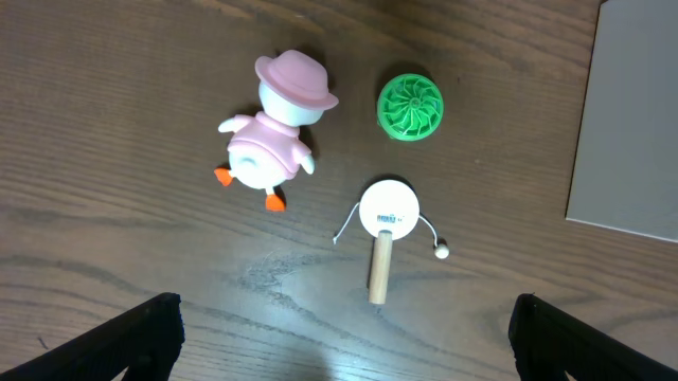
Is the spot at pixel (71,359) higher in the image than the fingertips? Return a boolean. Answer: false
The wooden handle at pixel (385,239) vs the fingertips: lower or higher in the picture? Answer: higher
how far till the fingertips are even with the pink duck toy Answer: about 16.0cm
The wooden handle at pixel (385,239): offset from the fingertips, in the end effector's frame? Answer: right: 3.6cm, down: 8.8cm and forward: 16.6cm
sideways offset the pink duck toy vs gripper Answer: left: 5.1cm
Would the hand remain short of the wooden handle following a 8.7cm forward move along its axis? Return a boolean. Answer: true
